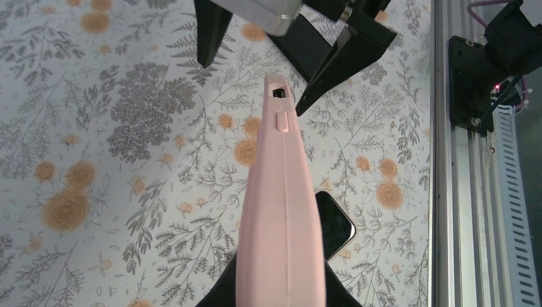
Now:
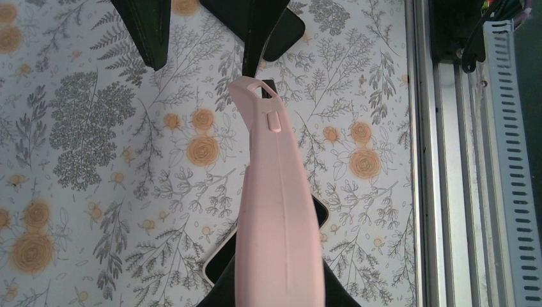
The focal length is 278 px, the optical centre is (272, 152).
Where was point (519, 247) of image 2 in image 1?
[521, 299]
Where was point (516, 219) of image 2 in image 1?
[518, 273]
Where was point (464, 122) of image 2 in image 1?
[475, 178]
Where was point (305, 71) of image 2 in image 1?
[346, 108]
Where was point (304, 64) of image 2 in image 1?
[346, 102]
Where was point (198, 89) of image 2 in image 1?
[253, 100]
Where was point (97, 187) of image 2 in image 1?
[145, 162]
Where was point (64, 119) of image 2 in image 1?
[129, 97]
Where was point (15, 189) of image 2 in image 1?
[66, 147]
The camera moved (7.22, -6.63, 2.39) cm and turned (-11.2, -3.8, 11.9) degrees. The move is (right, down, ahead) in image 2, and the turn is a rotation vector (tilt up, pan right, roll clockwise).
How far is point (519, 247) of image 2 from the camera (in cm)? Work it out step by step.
Match in image 1: (521, 299)
Lens distortion: small
Without the rotation = (521, 299) rotated by (11.2, 3.8, -11.9) degrees = (559, 188)
Shift in y = 188 - 247 = -59 px
Pixels from centre = 188 - 152 = 36 px
Depth = (focal length · move down - pixels from centre · move ahead) / shift = (278 · (-6.63) - 36 · 2.39) / (-59) = (-1843.14 - 86.04) / (-59) = -1929.18 / (-59) = 32.7 cm
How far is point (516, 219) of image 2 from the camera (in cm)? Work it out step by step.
Match in image 1: (518, 273)
Lens distortion: small
Without the rotation = (518, 273) rotated by (11.2, 3.8, -11.9) degrees = (555, 164)
Shift in y = 164 - 219 = -55 px
Pixels from centre = 164 - 152 = 12 px
Depth = (focal length · move down - pixels from centre · move ahead) / shift = (278 · (-6.63) - 12 · 2.39) / (-55) = (-1843.14 - 28.68) / (-55) = -1871.82 / (-55) = 34.0 cm
